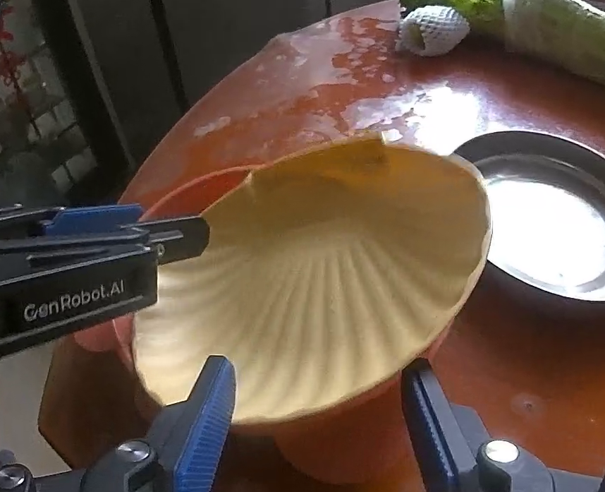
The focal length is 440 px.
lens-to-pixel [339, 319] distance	6.1 inches
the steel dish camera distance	8.8 inches
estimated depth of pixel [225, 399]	4.2 inches
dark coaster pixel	Not found
